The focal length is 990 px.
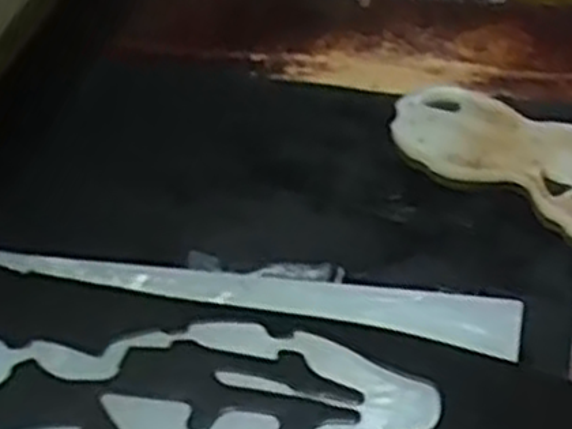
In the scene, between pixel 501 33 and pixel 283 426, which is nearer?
pixel 283 426

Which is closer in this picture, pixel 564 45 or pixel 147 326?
pixel 147 326

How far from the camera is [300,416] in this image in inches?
20.08

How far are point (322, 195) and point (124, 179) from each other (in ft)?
0.461

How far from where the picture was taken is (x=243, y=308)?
0.561 m

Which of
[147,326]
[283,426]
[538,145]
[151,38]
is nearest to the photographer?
[283,426]

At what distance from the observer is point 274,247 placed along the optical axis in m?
0.662

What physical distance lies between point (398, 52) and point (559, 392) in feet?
1.279

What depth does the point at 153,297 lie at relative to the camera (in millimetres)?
577

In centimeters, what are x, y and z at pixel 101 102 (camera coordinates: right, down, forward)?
(-13.4, -8.2, 74.8)

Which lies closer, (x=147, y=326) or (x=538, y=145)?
(x=147, y=326)

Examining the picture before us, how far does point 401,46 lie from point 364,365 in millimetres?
375

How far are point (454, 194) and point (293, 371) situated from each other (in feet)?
0.653

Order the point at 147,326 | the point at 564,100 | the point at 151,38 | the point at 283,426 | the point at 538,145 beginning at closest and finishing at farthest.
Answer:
the point at 283,426 → the point at 147,326 → the point at 538,145 → the point at 564,100 → the point at 151,38

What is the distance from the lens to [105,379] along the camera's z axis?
0.541m

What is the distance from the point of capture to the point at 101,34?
79.1 centimetres

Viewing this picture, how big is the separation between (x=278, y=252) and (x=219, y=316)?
4.32 inches

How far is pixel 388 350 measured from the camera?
0.526m

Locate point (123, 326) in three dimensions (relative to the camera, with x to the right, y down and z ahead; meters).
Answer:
(-0.089, 0.062, 0.564)

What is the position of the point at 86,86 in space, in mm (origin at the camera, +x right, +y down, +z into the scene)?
(-145, -94, 753)

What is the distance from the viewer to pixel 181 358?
54.4 centimetres

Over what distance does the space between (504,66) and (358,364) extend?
1.175ft

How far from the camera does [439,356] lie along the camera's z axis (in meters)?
0.517
